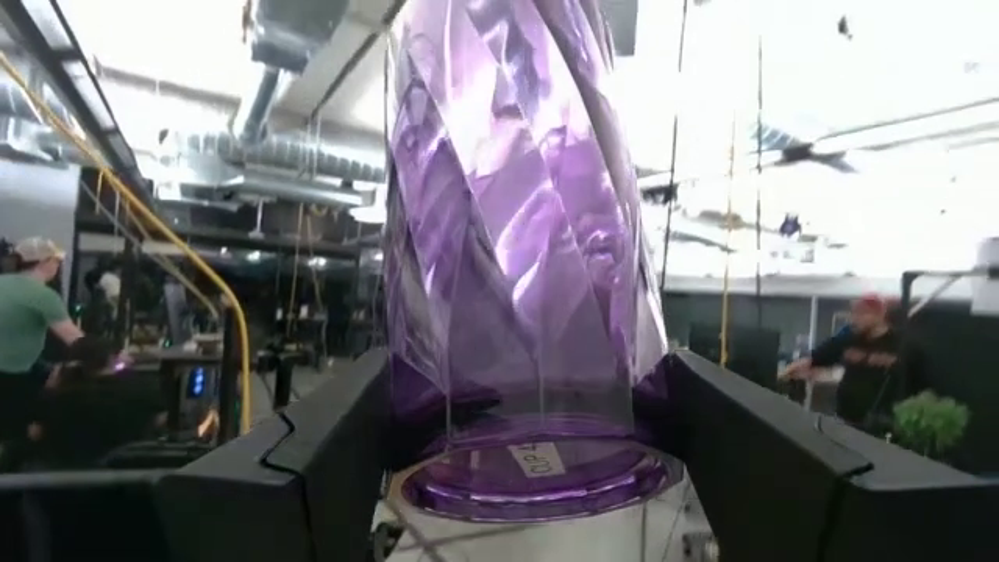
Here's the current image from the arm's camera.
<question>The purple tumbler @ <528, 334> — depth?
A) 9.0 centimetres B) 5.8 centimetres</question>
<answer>A) 9.0 centimetres</answer>
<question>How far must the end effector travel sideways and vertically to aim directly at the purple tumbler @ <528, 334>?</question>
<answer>0.4 centimetres left and 1.6 centimetres up</answer>
